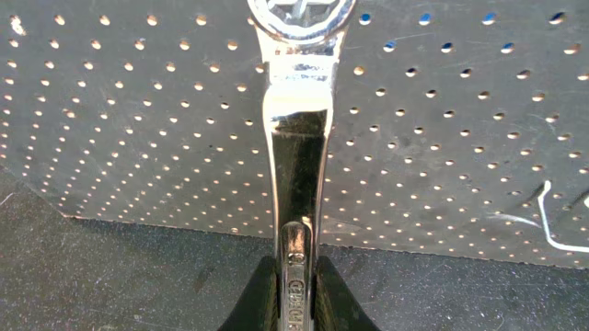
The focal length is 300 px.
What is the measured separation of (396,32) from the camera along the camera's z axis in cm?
13.6

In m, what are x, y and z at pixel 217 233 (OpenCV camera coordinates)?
(-0.075, 0.071, 0.319)

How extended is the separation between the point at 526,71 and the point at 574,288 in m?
0.23

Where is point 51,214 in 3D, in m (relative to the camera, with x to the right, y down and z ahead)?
(-0.281, 0.057, 0.350)

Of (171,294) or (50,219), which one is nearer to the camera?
(171,294)

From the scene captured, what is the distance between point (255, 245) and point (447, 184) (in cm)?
18.9

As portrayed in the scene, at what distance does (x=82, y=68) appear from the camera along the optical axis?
0.582ft

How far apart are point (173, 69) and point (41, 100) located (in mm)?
110

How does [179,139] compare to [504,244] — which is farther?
[504,244]

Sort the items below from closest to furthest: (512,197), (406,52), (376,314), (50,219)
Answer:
1. (406,52)
2. (512,197)
3. (376,314)
4. (50,219)

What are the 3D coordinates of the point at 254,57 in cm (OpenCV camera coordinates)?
(-1.8, -5.7, 15.6)

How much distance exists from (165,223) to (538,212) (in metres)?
0.34

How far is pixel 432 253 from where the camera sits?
0.28m

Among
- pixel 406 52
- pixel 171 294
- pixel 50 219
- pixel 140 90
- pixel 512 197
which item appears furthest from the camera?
pixel 50 219

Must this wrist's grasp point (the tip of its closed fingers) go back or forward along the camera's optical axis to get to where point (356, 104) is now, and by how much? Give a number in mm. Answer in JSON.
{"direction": "forward", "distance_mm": 73}

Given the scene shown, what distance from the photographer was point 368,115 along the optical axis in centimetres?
17.4

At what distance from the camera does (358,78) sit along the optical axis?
157 mm

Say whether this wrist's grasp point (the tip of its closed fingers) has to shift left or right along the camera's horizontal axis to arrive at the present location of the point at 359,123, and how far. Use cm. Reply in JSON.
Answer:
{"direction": "right", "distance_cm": 4.3}

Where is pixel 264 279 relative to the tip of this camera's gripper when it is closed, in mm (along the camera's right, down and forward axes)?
(-7, -5, -15)

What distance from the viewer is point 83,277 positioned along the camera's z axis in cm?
30.1

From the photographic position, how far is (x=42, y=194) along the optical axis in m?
0.31

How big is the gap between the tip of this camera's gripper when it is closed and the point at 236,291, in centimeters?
20.9

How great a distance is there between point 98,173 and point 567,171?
0.35 m

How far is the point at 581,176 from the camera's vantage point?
0.19 m

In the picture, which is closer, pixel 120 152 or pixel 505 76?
pixel 505 76

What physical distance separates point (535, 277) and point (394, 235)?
0.433 feet

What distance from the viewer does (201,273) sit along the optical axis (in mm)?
294
